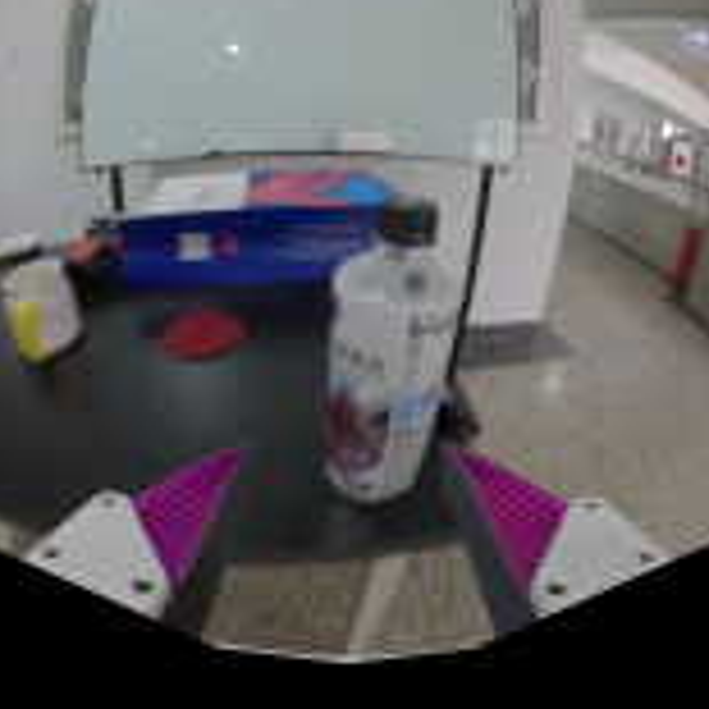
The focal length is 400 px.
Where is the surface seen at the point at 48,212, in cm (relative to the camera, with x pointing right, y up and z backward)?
(-127.4, 53.4, -120.7)

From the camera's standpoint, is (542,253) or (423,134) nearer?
(423,134)

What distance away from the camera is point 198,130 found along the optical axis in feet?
2.683

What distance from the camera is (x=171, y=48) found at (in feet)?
2.270

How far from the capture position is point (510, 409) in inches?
60.97

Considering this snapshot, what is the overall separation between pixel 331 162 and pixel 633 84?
14.278ft

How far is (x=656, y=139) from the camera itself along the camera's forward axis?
9.852ft

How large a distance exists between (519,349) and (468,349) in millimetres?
281

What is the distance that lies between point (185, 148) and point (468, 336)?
1592 millimetres

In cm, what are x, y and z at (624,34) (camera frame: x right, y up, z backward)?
(300.0, 327.7, -239.6)

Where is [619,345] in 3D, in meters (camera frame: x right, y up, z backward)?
(1.564, 0.000, -1.986)

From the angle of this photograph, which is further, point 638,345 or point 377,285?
point 638,345

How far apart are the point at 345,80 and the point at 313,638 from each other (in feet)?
4.545

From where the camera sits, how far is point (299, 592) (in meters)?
0.906

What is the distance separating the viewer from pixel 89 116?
2.390 feet

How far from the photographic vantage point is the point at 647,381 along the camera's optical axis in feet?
5.565

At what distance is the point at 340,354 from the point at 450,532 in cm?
14.5

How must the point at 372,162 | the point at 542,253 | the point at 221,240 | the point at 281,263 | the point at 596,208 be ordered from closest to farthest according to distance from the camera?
1. the point at 221,240
2. the point at 281,263
3. the point at 372,162
4. the point at 542,253
5. the point at 596,208

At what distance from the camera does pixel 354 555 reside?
0.235 m

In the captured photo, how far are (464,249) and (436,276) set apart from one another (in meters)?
1.507

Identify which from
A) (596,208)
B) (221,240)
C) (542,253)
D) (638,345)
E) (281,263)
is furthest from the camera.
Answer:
(596,208)

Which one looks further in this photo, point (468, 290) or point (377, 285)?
point (468, 290)

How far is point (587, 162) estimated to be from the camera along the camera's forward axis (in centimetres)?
388.4
